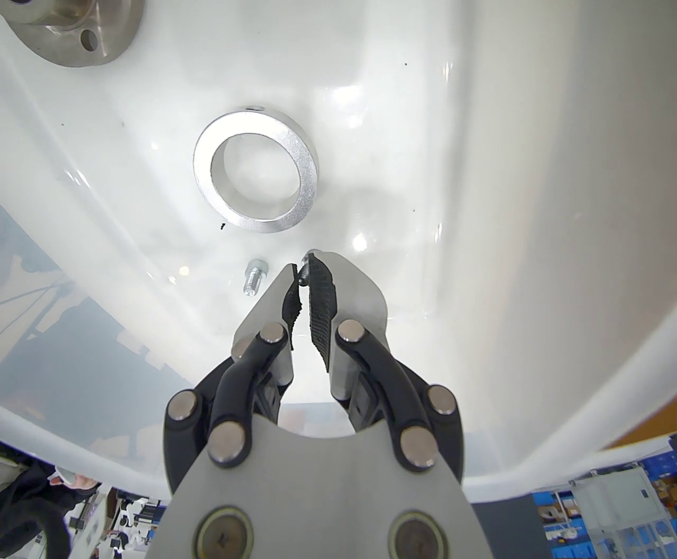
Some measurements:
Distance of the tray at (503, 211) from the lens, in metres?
0.123 metres from the camera.

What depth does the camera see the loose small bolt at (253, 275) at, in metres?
About 0.145 metres from the camera.

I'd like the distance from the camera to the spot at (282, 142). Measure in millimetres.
Looks like 93 millimetres.

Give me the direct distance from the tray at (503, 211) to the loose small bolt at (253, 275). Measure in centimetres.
~13.7 centimetres

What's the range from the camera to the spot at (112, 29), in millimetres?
Estimated at 77 millimetres.

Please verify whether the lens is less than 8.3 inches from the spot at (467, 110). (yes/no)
Yes.

